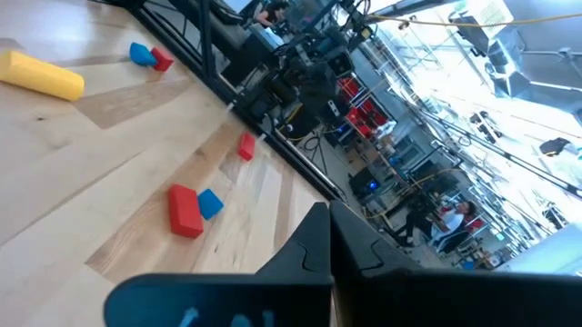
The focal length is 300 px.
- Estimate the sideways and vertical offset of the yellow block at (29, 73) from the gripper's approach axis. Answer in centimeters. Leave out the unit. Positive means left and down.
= [26.3, -4.1]
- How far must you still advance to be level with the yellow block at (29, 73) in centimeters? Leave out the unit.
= 19.4
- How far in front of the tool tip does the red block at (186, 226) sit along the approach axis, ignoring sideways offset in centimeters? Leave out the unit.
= 17.2
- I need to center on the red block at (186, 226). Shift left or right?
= left
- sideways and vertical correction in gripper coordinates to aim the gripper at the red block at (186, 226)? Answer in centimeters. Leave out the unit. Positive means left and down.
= [12.6, 11.3]
